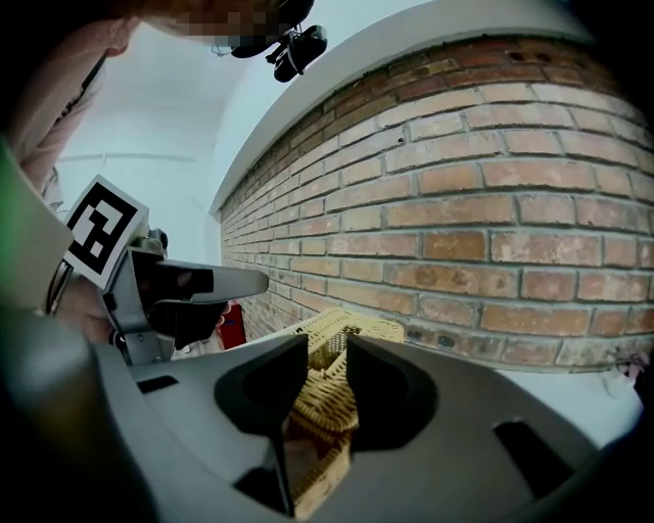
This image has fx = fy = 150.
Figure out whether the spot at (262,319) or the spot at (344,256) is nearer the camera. spot at (344,256)
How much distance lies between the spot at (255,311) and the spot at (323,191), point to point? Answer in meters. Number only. 0.770
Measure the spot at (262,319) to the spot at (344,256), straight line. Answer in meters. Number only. 0.662
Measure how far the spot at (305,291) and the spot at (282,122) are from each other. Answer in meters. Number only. 0.604
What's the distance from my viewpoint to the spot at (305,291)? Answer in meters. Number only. 0.494
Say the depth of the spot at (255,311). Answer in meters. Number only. 0.838
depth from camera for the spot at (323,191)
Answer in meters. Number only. 0.412
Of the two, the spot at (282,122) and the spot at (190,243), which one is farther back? spot at (190,243)
